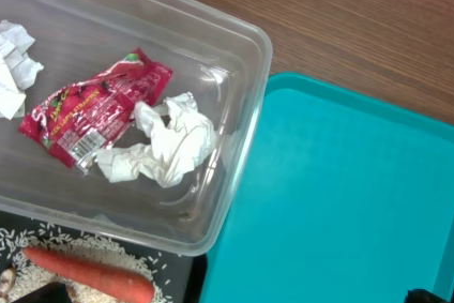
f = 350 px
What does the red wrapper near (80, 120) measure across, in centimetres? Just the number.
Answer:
5.7
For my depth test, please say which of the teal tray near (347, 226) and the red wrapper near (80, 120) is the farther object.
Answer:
teal tray
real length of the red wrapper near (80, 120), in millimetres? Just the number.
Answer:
123
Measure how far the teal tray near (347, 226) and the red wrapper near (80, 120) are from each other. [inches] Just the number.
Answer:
12.0
